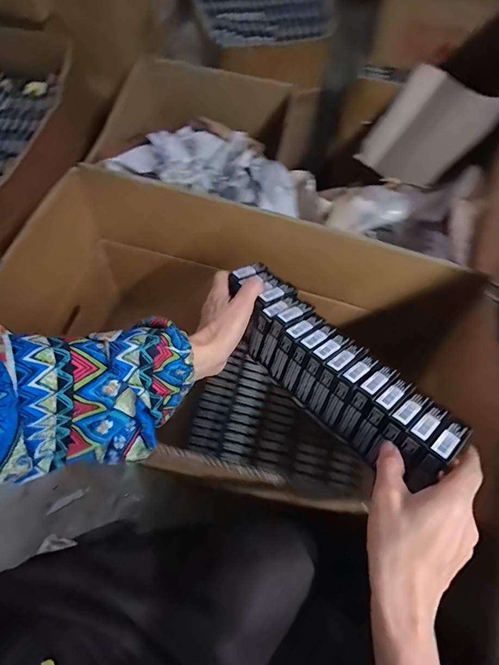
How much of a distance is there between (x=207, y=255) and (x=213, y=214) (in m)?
0.078

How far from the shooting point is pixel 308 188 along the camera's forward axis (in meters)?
0.906

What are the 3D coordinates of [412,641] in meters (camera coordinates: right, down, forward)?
(0.096, 0.182, 0.218)

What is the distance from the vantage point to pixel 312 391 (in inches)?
15.08

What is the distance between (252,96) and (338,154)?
0.313m

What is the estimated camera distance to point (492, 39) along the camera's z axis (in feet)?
2.492

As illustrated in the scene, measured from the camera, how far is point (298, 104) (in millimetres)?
1113

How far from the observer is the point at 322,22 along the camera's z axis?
1.008m

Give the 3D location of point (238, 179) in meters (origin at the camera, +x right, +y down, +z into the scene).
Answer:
(-0.018, -0.265, 0.641)

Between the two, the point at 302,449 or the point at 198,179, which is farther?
the point at 302,449

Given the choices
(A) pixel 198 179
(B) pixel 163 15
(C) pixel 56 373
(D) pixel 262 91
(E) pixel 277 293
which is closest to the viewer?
(C) pixel 56 373

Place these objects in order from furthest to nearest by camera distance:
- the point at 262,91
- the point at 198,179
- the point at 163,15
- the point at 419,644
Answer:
the point at 163,15 > the point at 262,91 > the point at 198,179 > the point at 419,644

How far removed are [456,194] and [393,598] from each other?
73.4 centimetres

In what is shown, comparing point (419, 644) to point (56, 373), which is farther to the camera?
point (56, 373)

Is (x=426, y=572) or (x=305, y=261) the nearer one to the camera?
(x=426, y=572)

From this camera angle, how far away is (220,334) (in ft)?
1.258

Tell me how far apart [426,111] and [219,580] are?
1044 mm

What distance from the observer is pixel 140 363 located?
1.048ft

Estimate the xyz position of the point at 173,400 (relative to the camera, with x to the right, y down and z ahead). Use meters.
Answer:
(-0.071, 0.063, 0.344)

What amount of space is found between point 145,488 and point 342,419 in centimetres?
80.9

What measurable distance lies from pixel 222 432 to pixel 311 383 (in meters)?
0.438

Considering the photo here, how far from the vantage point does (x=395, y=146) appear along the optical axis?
92.9cm

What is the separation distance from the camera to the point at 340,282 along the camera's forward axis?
66.3cm
